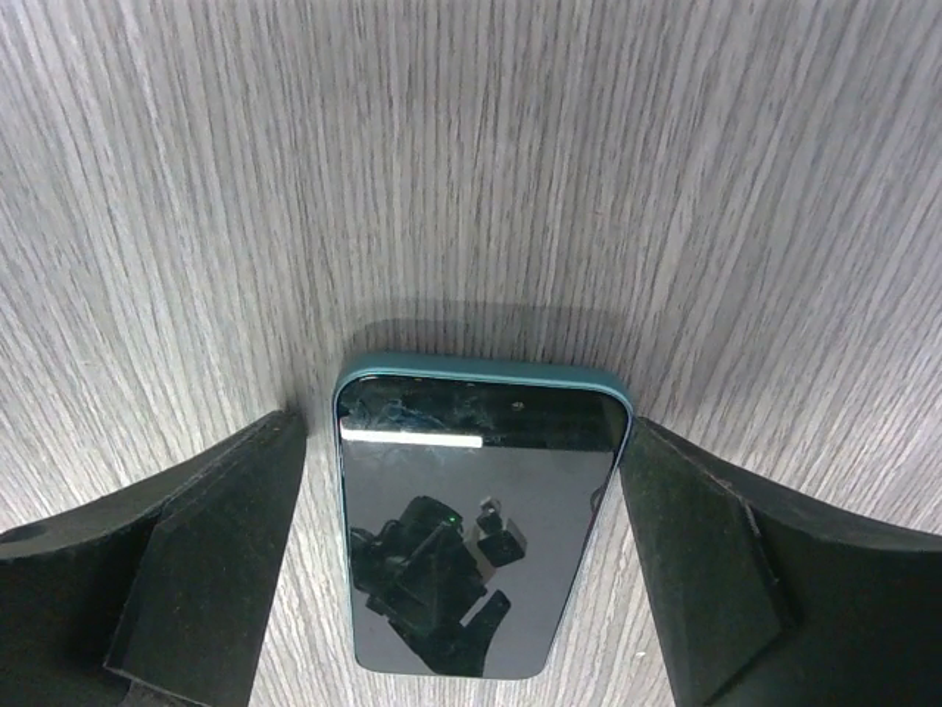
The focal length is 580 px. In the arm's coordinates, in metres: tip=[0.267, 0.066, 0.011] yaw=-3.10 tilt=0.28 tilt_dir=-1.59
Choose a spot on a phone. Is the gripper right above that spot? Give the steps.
Phone: pixel (479, 463)
Where the gripper would land: (459, 427)
Offset right in the picture ≈ 0.005 m
Offset up in the picture ≈ -0.002 m
Picture right, in the arm's axes = (cos(yaw), sin(yaw)) = (cos(-3.10), sin(-3.10)) = (-0.999, -0.042)
Picture up, in the arm's axes = (-sin(yaw), cos(yaw)) = (0.042, -0.999)
Move = offset right × picture right + offset up × picture up = 0.005 × (-0.999, -0.042) + (-0.002) × (0.042, -0.999) = (-0.005, 0.002) m
Goal = tip + move = (0.267, 0.066) + (-0.005, 0.002) = (0.262, 0.068) m
Length of the move = √((-0.005)² + 0.002²) = 0.005 m
Lined up (within 0.02 m)? 0.005 < 0.02, so yes
